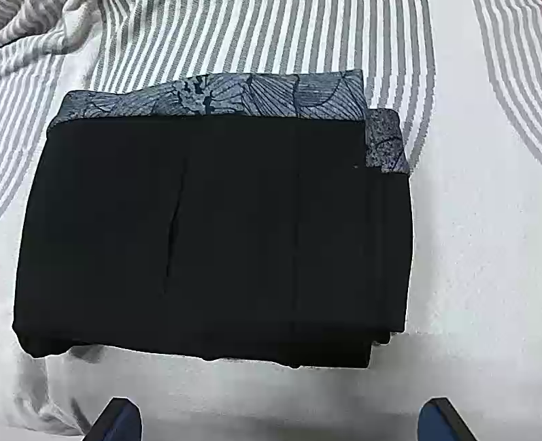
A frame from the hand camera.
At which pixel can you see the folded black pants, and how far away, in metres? x=214, y=232, 0.269 m
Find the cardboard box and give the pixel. I don't see any cardboard box in this image.
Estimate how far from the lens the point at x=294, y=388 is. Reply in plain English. About 0.318 m from the camera.
